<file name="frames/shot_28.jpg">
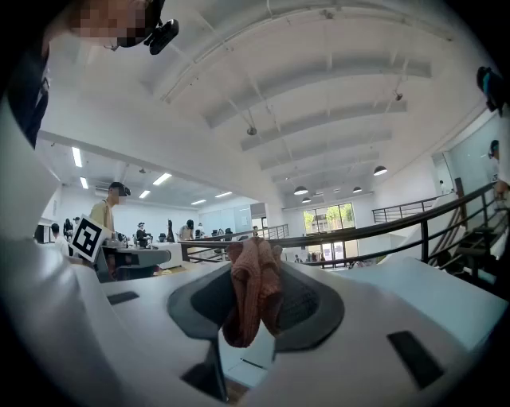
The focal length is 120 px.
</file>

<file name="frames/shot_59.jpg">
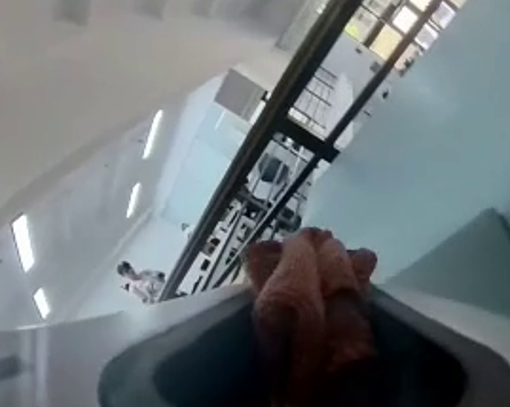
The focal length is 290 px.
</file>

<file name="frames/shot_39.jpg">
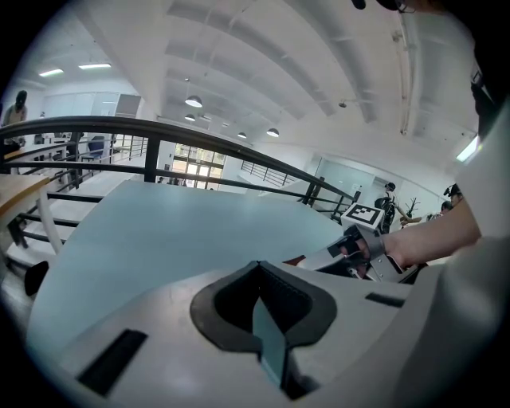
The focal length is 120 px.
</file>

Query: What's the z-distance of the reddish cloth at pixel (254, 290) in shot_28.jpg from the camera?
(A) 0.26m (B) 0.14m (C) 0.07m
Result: (C)
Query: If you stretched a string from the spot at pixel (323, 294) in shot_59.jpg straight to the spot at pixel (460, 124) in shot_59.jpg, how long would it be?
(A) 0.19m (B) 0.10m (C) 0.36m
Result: (C)
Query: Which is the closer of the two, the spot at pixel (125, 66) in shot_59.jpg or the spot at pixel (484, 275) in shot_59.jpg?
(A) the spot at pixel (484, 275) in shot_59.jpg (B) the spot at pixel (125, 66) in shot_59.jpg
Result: (A)
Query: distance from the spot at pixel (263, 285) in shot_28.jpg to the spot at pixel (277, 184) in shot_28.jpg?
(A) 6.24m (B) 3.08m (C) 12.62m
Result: (A)
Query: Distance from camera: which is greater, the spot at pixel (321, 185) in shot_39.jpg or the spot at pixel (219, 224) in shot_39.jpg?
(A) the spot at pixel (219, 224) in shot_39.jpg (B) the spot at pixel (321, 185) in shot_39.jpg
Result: (B)
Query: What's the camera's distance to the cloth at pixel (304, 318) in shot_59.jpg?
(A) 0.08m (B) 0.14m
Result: (A)
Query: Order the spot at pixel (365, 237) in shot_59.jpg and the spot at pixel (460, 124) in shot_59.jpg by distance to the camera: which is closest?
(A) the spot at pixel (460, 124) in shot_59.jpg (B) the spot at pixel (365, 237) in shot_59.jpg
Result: (A)
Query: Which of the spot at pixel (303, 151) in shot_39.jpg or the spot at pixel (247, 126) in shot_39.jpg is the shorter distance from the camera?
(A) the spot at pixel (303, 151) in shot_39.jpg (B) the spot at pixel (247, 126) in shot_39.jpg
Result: (A)
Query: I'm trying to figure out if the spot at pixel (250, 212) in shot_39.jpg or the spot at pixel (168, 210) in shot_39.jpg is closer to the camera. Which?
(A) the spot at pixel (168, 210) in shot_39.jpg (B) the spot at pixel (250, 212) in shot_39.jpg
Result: (A)
